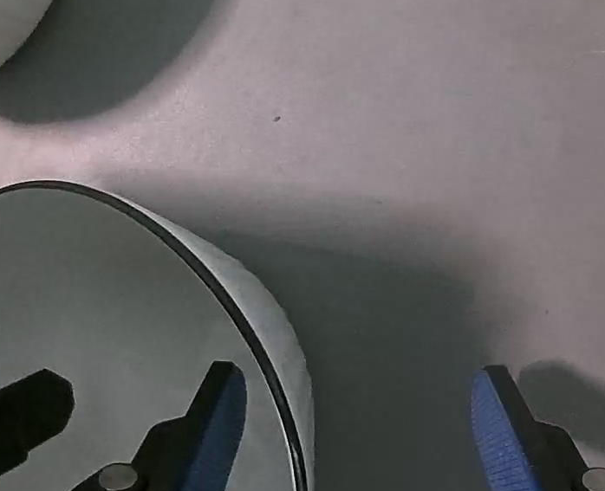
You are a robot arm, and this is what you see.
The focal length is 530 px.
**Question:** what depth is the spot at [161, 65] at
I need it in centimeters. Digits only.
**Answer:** 17.1

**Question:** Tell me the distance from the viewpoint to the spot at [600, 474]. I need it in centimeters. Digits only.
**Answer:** 7.2

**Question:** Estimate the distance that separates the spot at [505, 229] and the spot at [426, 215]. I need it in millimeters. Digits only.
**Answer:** 23

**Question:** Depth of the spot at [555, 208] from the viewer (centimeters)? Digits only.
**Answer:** 14.0

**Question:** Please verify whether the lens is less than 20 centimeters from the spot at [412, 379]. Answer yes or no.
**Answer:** Yes.

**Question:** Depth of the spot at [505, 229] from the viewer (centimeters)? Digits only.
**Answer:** 14.4

